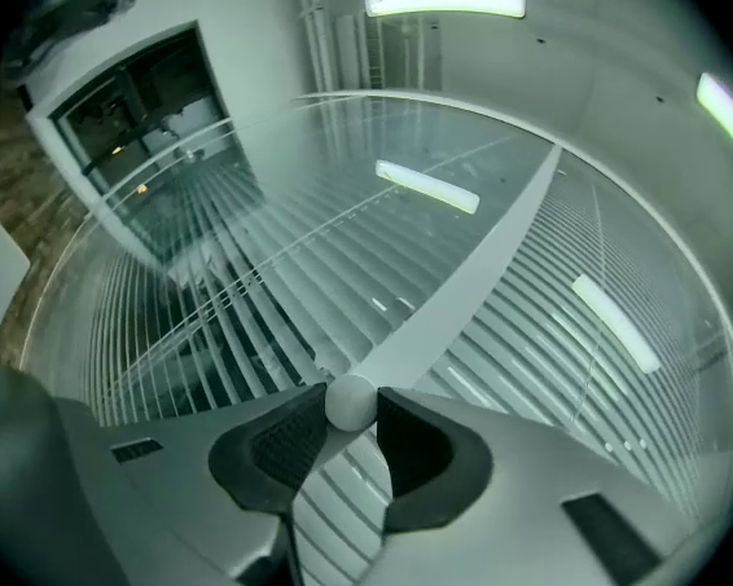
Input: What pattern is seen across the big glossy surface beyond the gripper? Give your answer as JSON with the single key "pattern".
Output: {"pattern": "stripes"}
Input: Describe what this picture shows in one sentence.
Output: A wide-angle view shows a gripper with two dark-padded fingers at a pale rounded knob, in front of a glossy, see-through or reflective surface with rows of pale slats and bright light strips.
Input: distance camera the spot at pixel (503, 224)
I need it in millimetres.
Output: 201
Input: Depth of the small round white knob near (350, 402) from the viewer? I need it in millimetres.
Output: 105
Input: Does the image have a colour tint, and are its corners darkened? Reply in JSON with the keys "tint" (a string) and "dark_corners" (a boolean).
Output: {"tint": "greenish", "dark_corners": true}
